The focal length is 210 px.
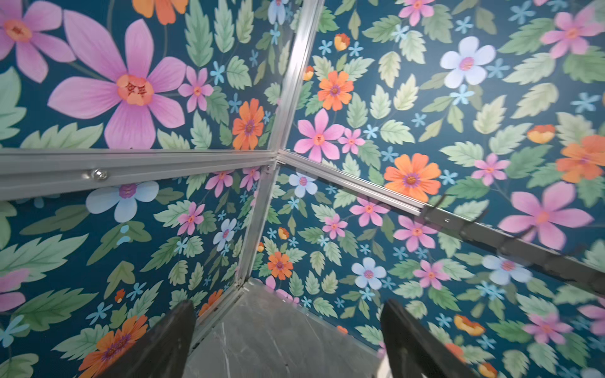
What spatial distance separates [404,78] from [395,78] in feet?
0.062

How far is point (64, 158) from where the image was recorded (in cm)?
18.7

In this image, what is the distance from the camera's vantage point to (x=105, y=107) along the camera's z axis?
0.223 metres

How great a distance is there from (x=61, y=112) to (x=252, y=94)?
30.7 centimetres

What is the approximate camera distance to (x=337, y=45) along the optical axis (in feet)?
1.679

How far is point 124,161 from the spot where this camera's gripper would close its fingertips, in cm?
23.7

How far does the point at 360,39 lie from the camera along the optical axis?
49.2 cm

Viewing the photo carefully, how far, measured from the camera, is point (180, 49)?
275mm

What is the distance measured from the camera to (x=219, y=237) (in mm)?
532

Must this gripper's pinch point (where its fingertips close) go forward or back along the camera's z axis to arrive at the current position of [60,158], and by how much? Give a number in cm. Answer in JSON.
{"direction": "forward", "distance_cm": 9.1}

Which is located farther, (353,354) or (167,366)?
(353,354)

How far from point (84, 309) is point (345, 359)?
0.542 meters

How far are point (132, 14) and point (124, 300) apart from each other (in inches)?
14.45

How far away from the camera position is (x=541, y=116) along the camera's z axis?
1.335ft

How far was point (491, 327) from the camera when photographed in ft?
1.645

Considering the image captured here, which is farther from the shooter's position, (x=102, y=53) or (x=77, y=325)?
(x=77, y=325)

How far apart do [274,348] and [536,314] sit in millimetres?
593

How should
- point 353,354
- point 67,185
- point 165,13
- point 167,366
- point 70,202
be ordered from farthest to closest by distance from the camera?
point 353,354 → point 165,13 → point 70,202 → point 67,185 → point 167,366

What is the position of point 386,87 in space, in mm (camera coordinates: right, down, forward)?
(223, -226, 490)

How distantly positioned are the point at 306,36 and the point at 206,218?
466mm

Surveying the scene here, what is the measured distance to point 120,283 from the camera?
1.039ft

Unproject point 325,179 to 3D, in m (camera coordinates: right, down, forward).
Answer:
(0.095, -0.030, 0.581)

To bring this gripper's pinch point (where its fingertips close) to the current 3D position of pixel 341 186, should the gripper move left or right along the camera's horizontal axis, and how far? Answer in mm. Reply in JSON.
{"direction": "right", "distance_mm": 136}

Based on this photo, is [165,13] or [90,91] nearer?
[90,91]

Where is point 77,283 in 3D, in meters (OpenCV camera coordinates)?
(-0.263, 0.106, 0.260)

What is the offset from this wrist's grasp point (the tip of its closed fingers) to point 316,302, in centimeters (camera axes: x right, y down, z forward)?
(7.9, 26.8, 55.3)

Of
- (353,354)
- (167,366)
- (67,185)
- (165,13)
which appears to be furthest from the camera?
(353,354)
